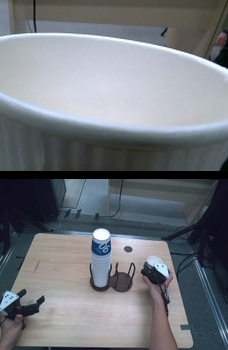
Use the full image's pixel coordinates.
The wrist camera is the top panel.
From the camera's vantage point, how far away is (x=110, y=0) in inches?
54.60

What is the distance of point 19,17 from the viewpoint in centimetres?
133.4

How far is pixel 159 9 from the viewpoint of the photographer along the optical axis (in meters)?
1.476

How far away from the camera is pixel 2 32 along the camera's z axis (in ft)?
6.463

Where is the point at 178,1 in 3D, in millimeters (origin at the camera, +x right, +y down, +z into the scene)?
(343, -460, 1470)

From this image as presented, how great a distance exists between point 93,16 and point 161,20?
1.284 feet

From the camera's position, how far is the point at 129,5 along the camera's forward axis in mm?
1423

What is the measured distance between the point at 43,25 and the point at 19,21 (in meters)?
0.131

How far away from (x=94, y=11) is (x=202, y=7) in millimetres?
608

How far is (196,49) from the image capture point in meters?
1.733

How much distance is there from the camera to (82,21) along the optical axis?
1413 millimetres

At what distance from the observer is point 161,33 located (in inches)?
94.10

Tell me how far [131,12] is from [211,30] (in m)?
0.505

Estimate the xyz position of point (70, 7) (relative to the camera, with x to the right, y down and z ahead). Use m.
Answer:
(-0.241, -0.427, 1.359)

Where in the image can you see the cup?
[109,130]
